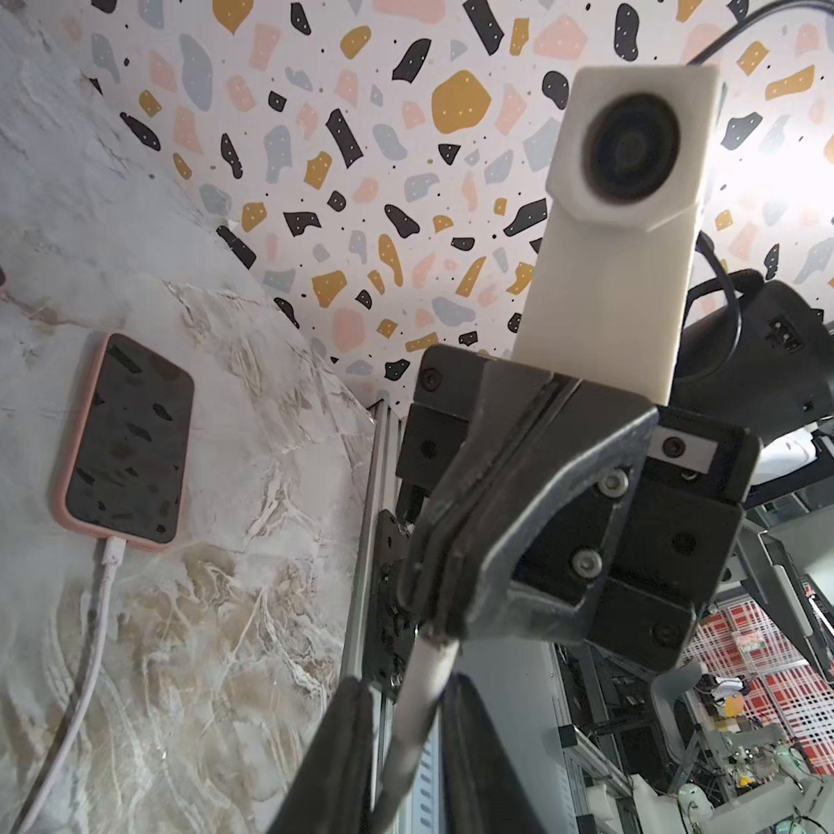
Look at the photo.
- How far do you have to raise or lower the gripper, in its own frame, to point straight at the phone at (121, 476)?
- 72 mm down.
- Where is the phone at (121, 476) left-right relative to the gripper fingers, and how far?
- 185 mm left.
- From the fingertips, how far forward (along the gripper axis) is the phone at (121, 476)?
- 197 mm.
